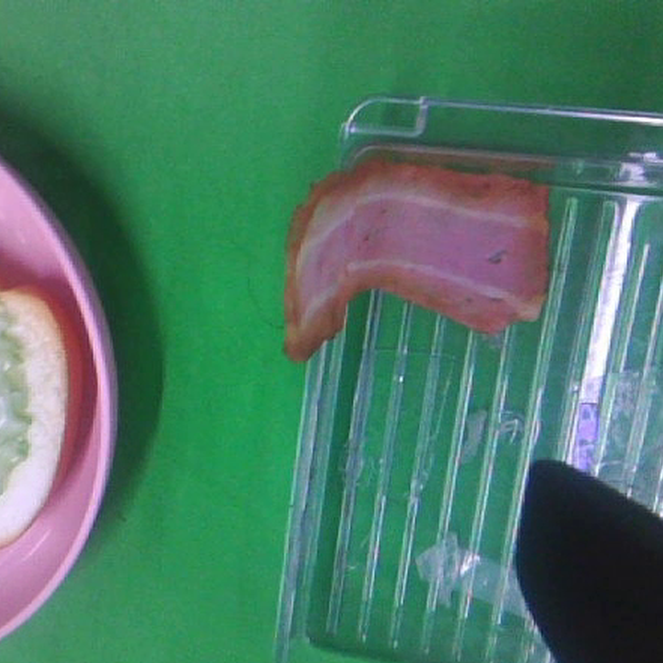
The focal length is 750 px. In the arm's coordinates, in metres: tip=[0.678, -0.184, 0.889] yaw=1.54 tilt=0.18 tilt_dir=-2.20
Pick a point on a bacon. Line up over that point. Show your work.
Bacon: pixel (420, 248)
Going straight down, the gripper lands at: (278, 315)
Error right in the picture ~ 0.044 m
Error up in the picture ~ 0.026 m
Picture right, in the arm's axes = (cos(yaw), sin(yaw)) = (cos(1.54), sin(1.54)) = (0.031, 1.000)
Picture up, in the arm's axes = (-sin(yaw), cos(yaw)) = (-1.000, 0.031)
Move = error right * picture right + error up * picture up = 0.044 * (0.031, 1.000) + 0.026 * (-1.000, 0.031) = (-0.025, 0.045) m
Target = tip + move = (0.678, -0.184) + (-0.025, 0.045) = (0.653, -0.139) m
Length of the move = sqrt((-0.025)**2 + 0.045**2) = 0.051 m
Lined up already (within 0.02 m)? 0.051 >= 0.02, so no
